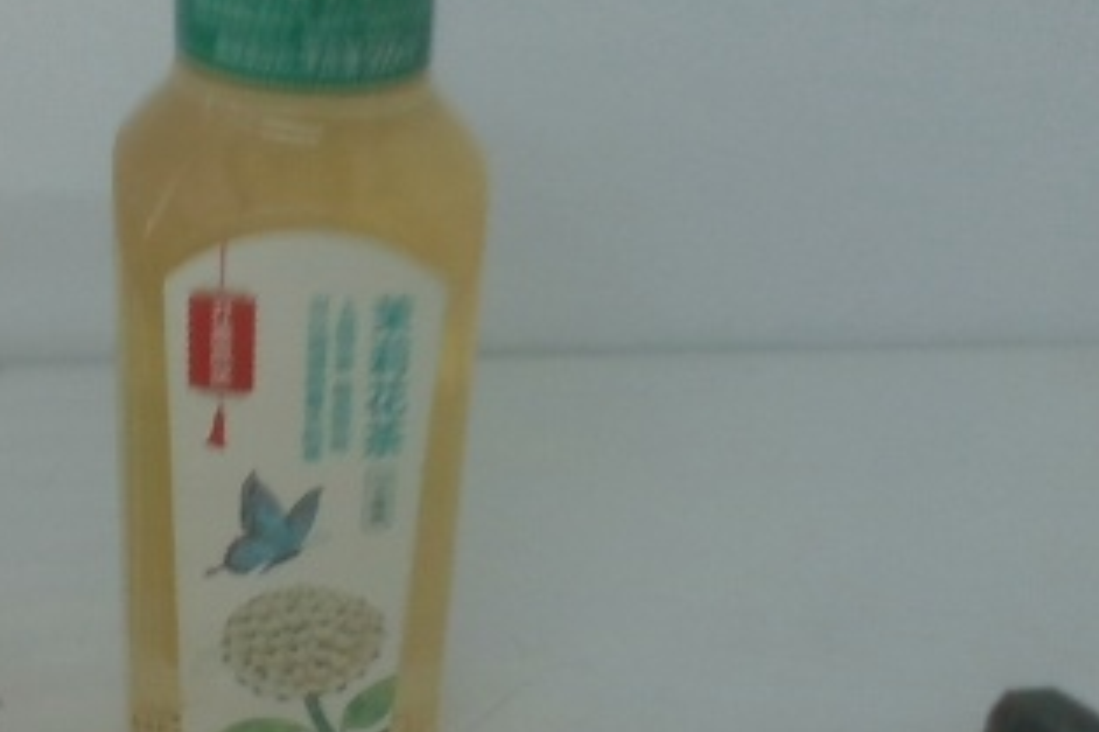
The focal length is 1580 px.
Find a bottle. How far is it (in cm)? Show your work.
Pixel: (295, 155)
Edge pixels: (120, 309), (474, 309)
Span in the image = 474 - 120 = 354 px
True span ≈ 5.7 cm
Distance = focal length × true span / span in the image = 1580 × 5.7 / 354 = 25.4 cm
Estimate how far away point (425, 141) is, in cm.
24.5
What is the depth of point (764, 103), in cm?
46.4
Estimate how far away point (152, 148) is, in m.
0.245
